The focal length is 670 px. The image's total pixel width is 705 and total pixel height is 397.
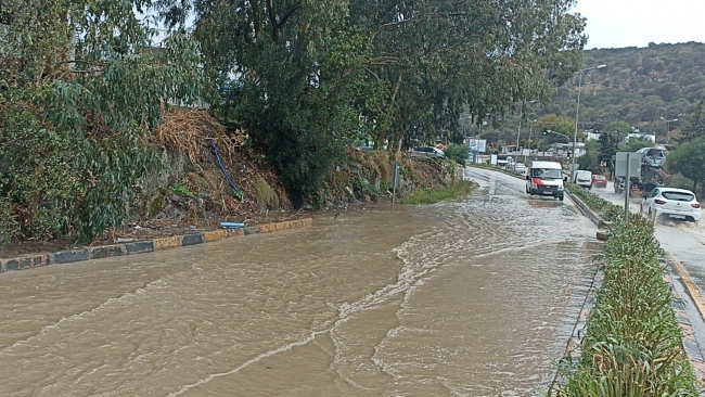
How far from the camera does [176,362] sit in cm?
596

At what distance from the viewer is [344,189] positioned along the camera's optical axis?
23.2m

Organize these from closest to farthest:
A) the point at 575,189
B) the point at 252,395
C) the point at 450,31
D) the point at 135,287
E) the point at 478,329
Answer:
the point at 252,395, the point at 478,329, the point at 135,287, the point at 450,31, the point at 575,189

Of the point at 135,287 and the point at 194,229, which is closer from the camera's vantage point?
the point at 135,287

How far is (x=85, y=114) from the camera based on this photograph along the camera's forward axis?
37.6 feet

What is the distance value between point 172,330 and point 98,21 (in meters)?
6.66

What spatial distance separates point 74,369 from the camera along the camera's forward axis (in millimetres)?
5645

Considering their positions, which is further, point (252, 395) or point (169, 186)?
point (169, 186)

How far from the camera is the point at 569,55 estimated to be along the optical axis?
82.0 feet

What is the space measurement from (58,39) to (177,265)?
406 cm

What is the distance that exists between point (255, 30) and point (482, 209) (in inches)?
438

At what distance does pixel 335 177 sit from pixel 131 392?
1789 cm

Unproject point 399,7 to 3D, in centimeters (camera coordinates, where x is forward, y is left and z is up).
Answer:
(2255, -159, 646)

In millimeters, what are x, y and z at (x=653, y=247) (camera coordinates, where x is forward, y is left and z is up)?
(10703, -4822, -791)

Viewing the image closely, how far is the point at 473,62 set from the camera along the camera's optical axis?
2128cm

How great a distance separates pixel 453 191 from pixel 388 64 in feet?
43.1

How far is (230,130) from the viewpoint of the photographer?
63.4ft

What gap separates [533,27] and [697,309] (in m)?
15.2

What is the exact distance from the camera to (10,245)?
10.5 m

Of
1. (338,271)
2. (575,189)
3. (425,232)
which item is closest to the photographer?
(338,271)

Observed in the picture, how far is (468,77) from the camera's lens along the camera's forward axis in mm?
21984

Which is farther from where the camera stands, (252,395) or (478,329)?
(478,329)

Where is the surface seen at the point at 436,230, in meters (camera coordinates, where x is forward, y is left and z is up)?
(17.58, -2.21, -0.84)
